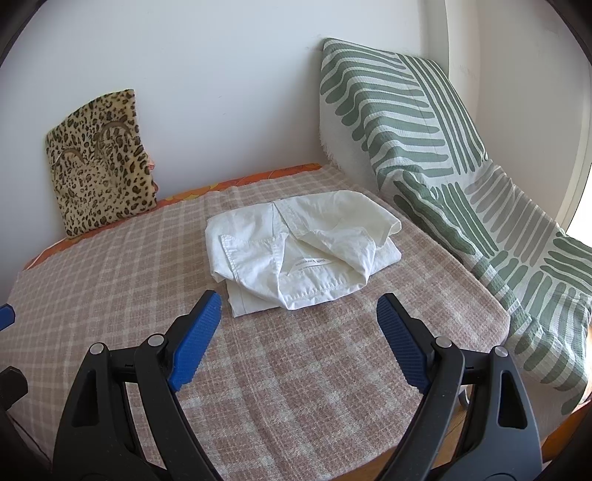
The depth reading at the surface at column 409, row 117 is 52.2cm.
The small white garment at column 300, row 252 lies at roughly 31.7cm from the camera.
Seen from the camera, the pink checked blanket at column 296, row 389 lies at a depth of 19.6cm.
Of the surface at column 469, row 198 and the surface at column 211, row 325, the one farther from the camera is the surface at column 469, row 198.
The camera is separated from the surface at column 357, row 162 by 58.2cm.
